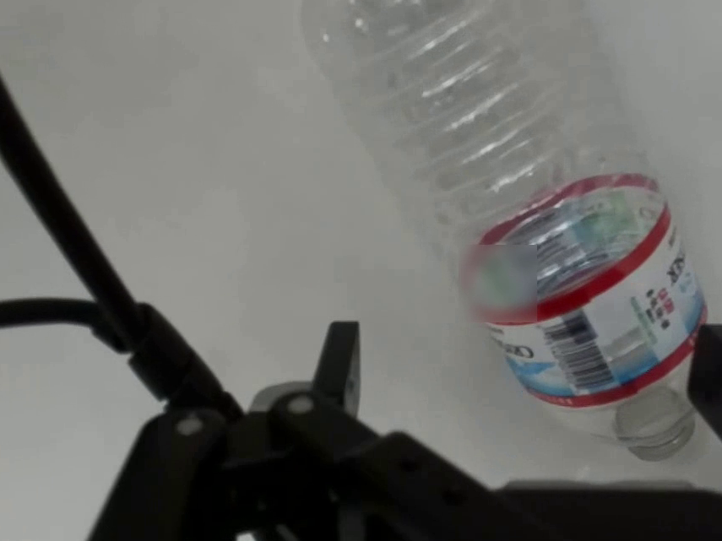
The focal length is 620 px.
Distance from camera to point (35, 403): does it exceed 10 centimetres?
Yes.
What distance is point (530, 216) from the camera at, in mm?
Around 207 millimetres.
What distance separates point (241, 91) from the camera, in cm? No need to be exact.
Around 19 centimetres.
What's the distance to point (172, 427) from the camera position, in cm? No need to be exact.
Around 11 centimetres.
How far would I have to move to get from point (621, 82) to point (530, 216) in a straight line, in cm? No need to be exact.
Around 6 centimetres.
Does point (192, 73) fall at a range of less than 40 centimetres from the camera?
Yes.
